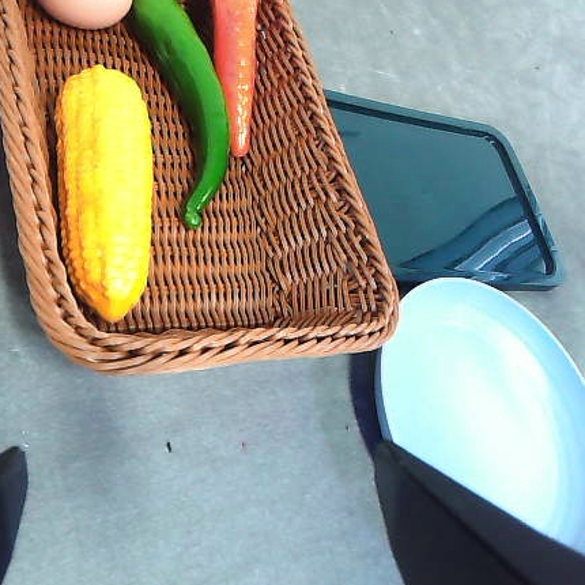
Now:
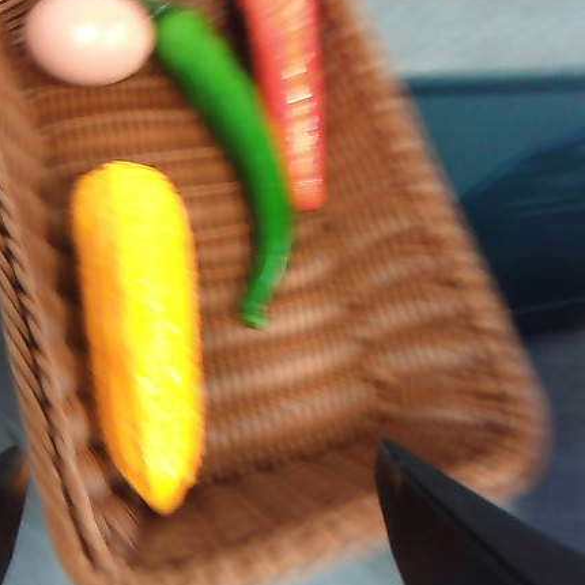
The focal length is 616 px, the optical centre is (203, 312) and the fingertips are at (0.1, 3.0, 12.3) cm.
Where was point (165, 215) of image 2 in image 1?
[137, 107]
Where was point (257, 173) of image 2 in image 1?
[203, 113]
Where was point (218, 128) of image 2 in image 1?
[174, 77]
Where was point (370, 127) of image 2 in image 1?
[293, 93]
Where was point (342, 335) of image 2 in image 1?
[255, 251]
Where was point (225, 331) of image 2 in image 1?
[168, 229]
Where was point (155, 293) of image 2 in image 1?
[125, 157]
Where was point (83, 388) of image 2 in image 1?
[59, 221]
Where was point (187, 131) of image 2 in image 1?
[146, 81]
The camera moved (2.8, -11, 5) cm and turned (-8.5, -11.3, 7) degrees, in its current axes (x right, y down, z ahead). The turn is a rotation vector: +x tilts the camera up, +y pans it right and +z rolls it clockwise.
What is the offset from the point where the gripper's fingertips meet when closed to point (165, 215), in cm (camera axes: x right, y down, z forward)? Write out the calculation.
Match in image 1: (137, 107)
Lens distortion: small
Corrected for the turn = (137, 107) rotated by (8.5, 11.3, -7) degrees = (227, 4)
Disparity in y = 4 - 215 = -211 px
Pixels from centre = 4 - 312 = -308 px
Depth = (focal length * move down - pixels from centre * move ahead) / disparity = (616 * (-11) - (-308) * 5) / (-211) = (-6776 - (-1540)) / (-211) = -5236 / (-211) = 24.8 cm
Right of the camera = (x - centre x) * depth / focal length = (165 - 203) * 24.8 / 616 = -1.5 cm
Down from the camera = (y - centre y) * depth / focal length = (215 - 312) * 24.8 / 616 = -3.9 cm
Offset = (right, down, depth) - fingertips = (-1.5, -3.9, 24.8) - (0.1, 3.0, 12.3) = (-1.6, -6.9, 12.5) cm
Is that point where the fingertips would close? no
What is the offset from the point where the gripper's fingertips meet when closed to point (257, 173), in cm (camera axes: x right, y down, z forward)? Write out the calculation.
Match in image 1: (203, 113)
Lens distortion: small
Corrected for the turn = (203, 113) rotated by (8.5, 11.3, -7) degrees = (297, -4)
Disparity in y = -4 - 173 = -177 px
Pixels from centre = -4 - 312 = -316 px
Depth = (focal length * move down - pixels from centre * move ahead) / disparity = (616 * (-11) - (-316) * 5) / (-177) = (-6776 - (-1580)) / (-177) = -5196 / (-177) = 29.4 cm
Right of the camera = (x - centre x) * depth / focal length = (257 - 203) * 29.4 / 616 = 2.6 cm
Down from the camera = (y - centre y) * depth / focal length = (173 - 312) * 29.4 / 616 = -6.6 cm
Offset = (right, down, depth) - fingertips = (2.6, -6.6, 29.4) - (0.1, 3.0, 12.3) = (2.5, -9.6, 17.1) cm
Is that point where the fingertips would close? no
